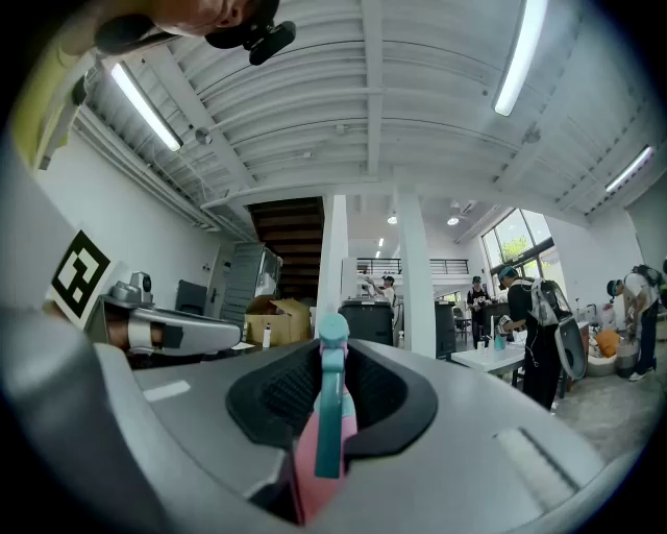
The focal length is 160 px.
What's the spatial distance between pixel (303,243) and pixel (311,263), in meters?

0.38

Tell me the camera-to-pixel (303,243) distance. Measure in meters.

2.71

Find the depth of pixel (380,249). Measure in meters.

7.11

